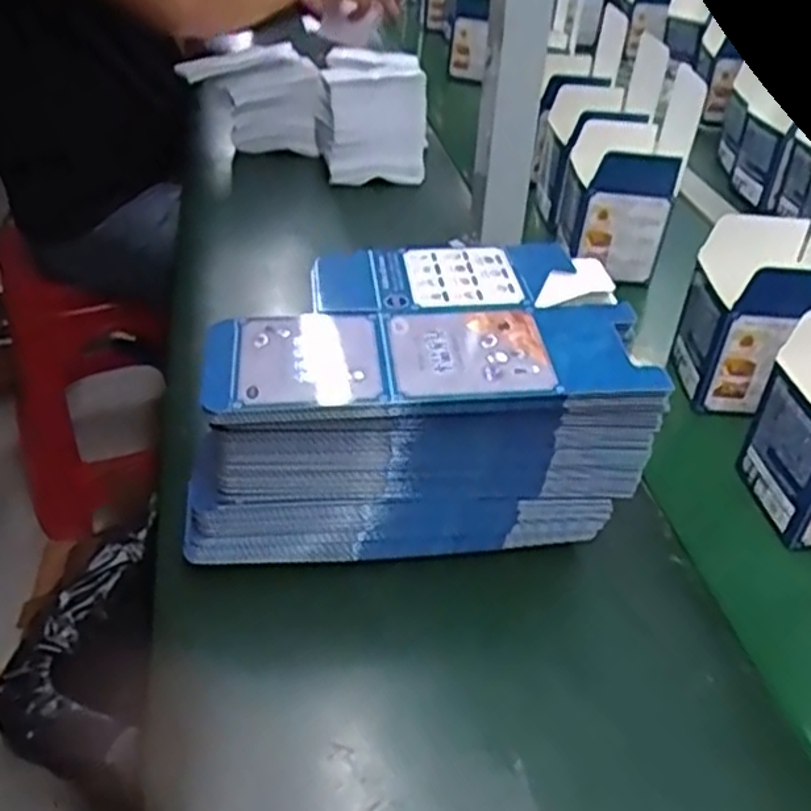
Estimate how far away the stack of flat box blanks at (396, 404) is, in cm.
51.6
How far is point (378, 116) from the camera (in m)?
0.886
